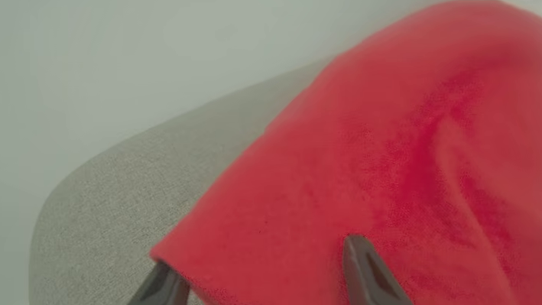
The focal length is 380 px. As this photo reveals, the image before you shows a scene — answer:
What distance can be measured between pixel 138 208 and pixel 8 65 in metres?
0.296

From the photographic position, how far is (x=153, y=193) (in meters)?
0.231

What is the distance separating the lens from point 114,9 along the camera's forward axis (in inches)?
17.07

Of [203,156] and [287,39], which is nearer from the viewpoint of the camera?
[203,156]

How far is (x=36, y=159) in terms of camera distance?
18.13 inches

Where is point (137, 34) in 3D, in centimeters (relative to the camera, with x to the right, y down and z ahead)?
(-15.7, -13.5, 45.8)

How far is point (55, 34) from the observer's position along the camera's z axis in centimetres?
41.4

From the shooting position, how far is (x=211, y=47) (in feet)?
1.682

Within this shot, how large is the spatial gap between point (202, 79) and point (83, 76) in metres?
0.148

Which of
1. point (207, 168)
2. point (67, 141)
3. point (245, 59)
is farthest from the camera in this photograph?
point (245, 59)

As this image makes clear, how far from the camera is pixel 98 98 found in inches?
18.46

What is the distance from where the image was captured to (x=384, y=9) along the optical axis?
62.5 centimetres

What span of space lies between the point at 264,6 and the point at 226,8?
54 millimetres

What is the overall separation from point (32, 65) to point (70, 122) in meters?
0.076

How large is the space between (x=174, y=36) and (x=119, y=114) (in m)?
0.120

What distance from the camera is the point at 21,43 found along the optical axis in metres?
0.402

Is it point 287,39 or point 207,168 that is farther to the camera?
point 287,39

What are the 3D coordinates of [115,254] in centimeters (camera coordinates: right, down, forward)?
(-8.6, 5.6, 19.7)

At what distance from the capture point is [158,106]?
51.3 cm

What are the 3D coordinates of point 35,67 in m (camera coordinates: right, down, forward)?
(-0.257, -0.092, 0.417)

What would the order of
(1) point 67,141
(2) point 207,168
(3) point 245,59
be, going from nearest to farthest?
(2) point 207,168 → (1) point 67,141 → (3) point 245,59

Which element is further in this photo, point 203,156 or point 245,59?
point 245,59

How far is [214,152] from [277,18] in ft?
1.114
